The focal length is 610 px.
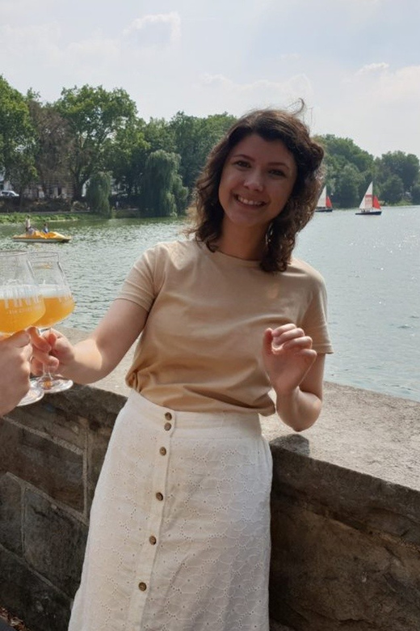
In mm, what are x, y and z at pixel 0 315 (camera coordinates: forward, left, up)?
(1294, 442, -1)

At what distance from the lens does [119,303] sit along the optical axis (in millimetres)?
1553

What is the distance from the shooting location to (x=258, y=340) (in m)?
1.49

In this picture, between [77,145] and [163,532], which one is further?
[77,145]

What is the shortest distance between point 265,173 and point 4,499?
4.88 feet

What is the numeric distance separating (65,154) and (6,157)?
764 centimetres

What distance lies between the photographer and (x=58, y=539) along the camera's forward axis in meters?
2.03

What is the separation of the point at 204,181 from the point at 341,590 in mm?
1140

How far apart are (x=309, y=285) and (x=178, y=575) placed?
78cm

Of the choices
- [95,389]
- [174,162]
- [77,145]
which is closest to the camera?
[95,389]

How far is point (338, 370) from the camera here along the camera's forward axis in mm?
9156

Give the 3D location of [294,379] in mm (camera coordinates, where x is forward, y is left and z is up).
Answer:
(1369, -188, -141)

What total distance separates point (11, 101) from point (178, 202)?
86.2 feet

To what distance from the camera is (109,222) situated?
4972 cm

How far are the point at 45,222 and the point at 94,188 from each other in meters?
6.25

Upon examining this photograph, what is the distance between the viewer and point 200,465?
1383 millimetres

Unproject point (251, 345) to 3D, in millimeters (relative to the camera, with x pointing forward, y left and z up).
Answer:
(1478, -100, -73)

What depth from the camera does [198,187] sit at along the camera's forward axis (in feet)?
5.94

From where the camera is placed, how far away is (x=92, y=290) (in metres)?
19.2

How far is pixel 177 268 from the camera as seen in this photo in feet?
5.19

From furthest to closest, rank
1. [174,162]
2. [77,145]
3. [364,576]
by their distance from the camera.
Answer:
[77,145], [174,162], [364,576]

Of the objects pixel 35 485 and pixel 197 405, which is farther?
pixel 35 485
